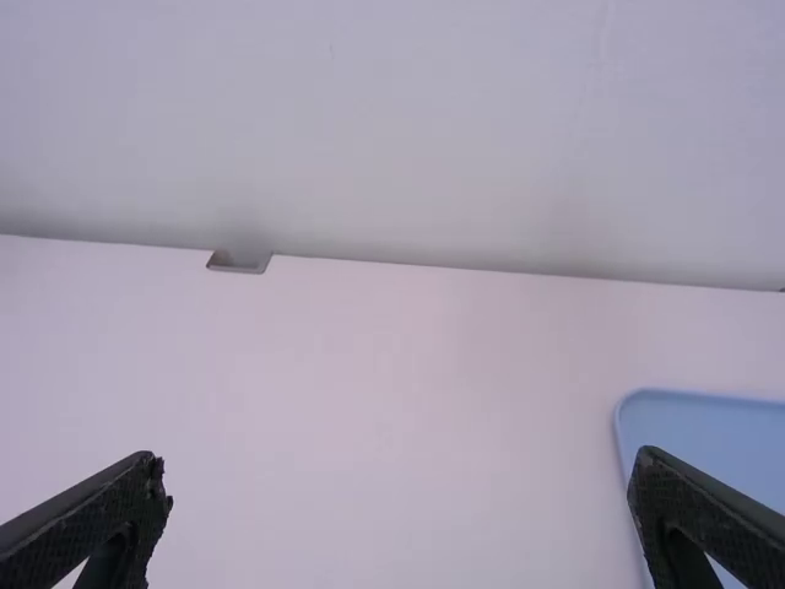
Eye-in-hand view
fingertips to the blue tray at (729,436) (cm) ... 36.9
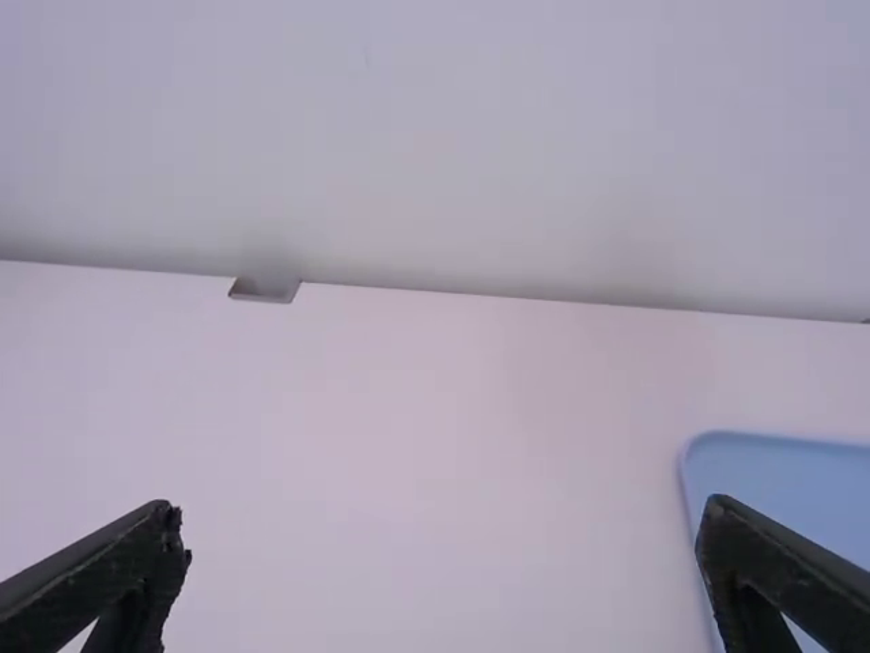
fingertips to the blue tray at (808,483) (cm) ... 36.8
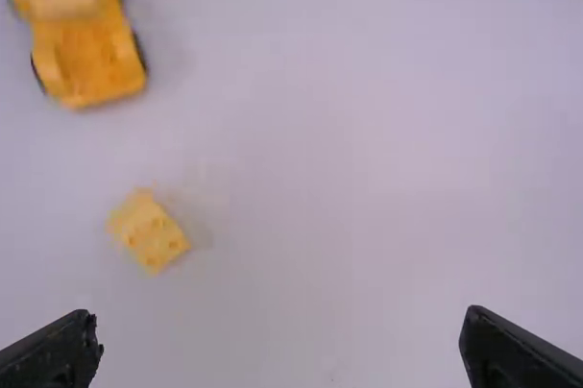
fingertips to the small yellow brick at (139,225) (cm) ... 15.4
